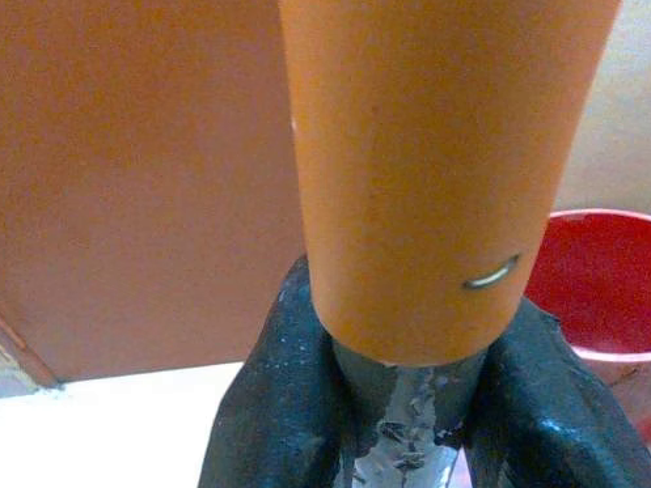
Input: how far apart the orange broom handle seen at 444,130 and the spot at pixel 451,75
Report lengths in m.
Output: 0.005 m
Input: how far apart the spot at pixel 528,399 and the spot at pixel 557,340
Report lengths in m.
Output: 0.011 m
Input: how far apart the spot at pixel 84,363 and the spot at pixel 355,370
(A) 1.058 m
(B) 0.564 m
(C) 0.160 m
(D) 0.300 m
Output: (A)
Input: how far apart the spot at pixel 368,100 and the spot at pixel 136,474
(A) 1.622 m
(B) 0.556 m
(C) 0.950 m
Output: (C)
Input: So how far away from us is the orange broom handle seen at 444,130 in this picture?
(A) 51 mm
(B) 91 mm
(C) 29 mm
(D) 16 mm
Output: (A)
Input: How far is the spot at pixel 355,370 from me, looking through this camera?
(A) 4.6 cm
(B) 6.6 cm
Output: (B)
